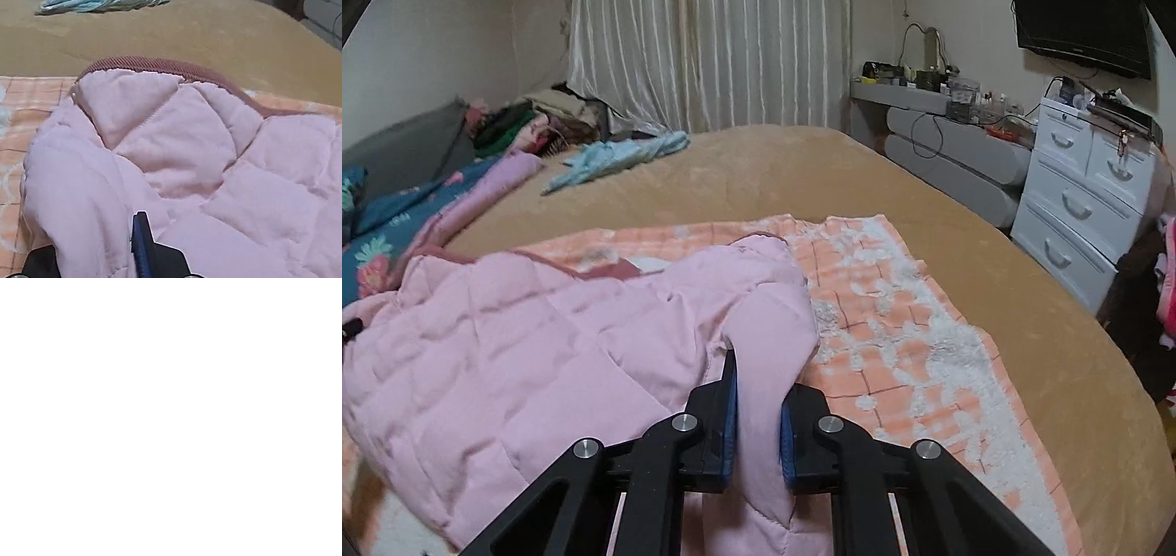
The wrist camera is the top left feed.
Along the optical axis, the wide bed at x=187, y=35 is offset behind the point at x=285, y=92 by 161 mm.
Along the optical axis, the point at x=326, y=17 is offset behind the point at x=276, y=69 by 1139 mm.
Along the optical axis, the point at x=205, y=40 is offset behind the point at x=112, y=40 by 109 mm.
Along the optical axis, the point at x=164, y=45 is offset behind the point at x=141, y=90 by 481 mm.
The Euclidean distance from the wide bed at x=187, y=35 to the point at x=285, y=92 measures 291 mm.
